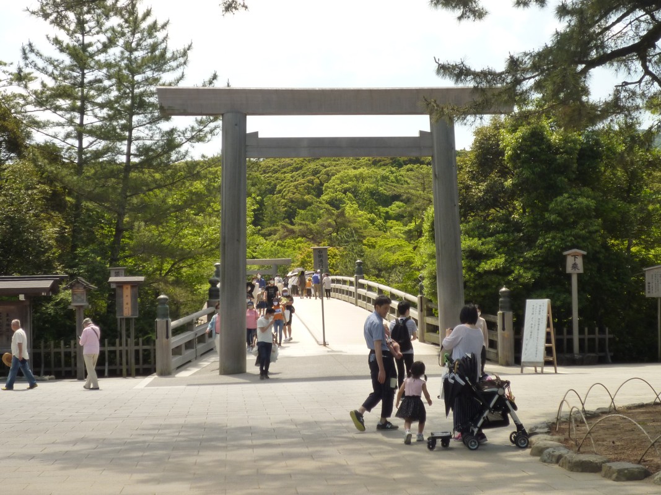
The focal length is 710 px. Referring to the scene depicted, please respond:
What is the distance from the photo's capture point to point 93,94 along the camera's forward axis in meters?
23.2

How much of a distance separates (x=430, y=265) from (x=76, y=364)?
30.9ft

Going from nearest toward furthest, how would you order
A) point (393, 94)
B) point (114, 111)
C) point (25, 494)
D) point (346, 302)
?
point (25, 494), point (393, 94), point (114, 111), point (346, 302)

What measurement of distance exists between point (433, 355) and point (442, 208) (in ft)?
12.3

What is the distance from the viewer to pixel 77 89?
2328 centimetres

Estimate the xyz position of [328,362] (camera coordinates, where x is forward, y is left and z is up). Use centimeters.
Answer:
(1556, 4, -252)

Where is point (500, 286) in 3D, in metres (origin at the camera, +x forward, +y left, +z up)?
(17.59, -4.21, -0.98)

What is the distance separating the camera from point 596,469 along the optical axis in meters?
5.92

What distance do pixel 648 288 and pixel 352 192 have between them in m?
52.0

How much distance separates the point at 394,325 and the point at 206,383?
5.06 metres

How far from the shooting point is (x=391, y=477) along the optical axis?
19.6 feet

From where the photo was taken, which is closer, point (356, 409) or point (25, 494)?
point (25, 494)

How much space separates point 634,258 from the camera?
19391 millimetres

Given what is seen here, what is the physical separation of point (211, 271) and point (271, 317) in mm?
14725

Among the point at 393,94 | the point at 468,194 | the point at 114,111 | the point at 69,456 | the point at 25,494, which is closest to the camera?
the point at 25,494

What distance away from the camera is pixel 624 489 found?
17.4ft

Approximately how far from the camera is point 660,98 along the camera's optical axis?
9391mm

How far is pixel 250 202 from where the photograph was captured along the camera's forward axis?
131 ft

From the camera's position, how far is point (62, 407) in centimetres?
1080

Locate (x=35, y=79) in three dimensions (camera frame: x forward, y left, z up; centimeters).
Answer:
(2359, 980, 559)

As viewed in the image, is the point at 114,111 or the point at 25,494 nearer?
the point at 25,494

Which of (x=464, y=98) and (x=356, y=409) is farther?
(x=464, y=98)

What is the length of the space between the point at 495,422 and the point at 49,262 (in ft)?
59.8
